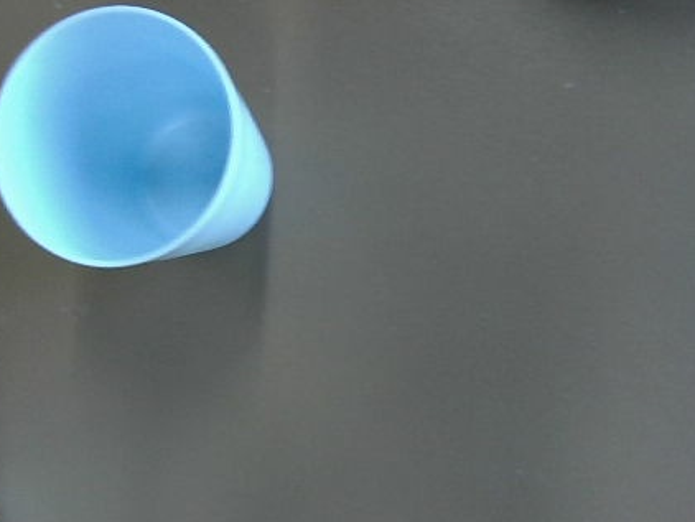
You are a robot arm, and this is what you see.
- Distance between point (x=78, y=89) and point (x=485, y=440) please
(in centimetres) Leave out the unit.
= 18.8
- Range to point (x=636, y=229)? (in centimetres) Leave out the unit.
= 27.6
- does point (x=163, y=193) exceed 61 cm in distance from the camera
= No.
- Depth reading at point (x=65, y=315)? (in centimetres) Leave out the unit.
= 30.6
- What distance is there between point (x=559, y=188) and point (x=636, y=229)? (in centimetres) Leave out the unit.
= 3.1
